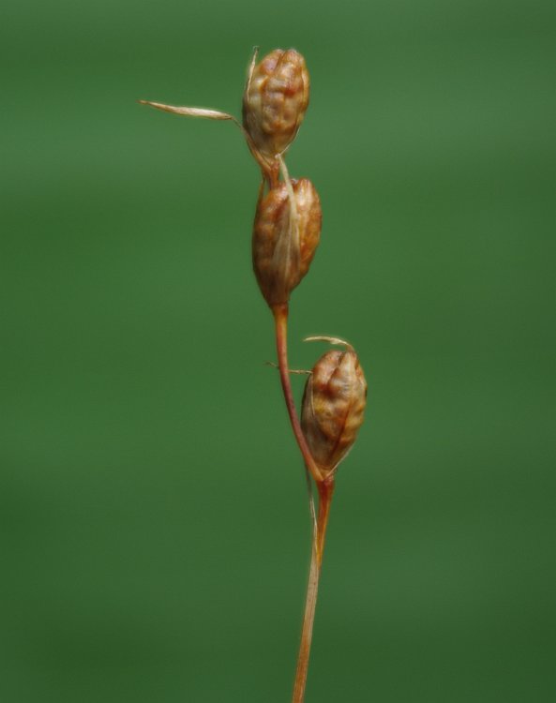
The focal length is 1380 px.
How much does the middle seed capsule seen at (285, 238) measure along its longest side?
0.012 metres

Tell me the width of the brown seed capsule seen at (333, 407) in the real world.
0.006 metres

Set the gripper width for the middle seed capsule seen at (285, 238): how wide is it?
0.006 metres

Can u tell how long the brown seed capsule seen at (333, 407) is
0.012 metres

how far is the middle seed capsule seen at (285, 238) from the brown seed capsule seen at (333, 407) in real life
0.017 metres

